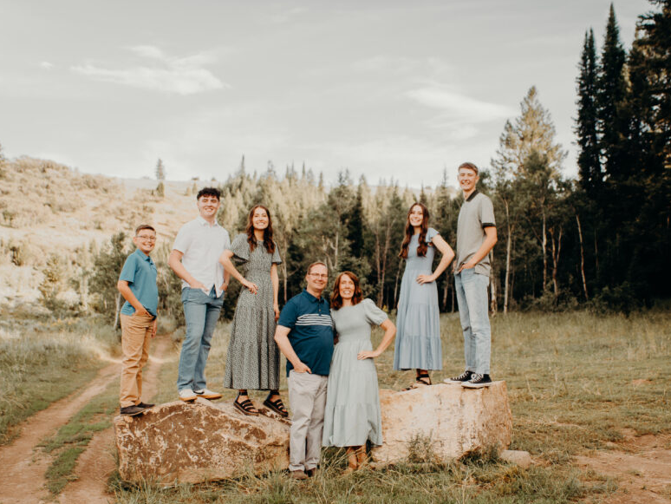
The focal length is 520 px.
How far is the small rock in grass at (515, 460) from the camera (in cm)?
610.4
